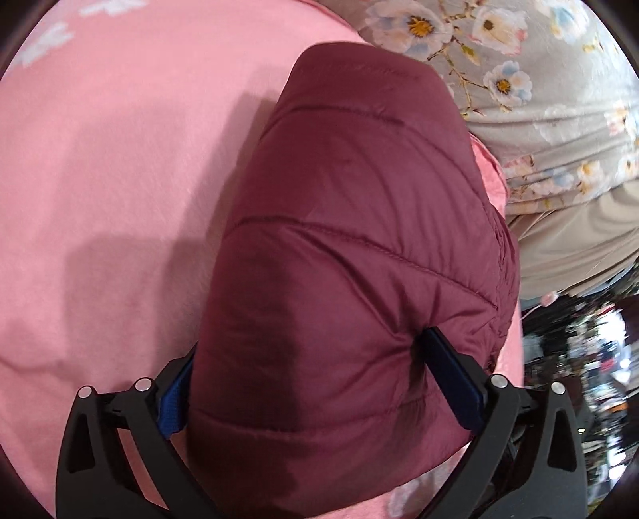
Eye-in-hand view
> Please report the distance between the lens and the spot at pixel x=117, y=343.
80 mm from the camera.
> Find the depth of the spot at pixel x=488, y=157.
It's about 641 mm away.
> Who's farther from the camera here, the spot at pixel x=461, y=229 or the spot at pixel x=353, y=327?
The more distant is the spot at pixel x=461, y=229.
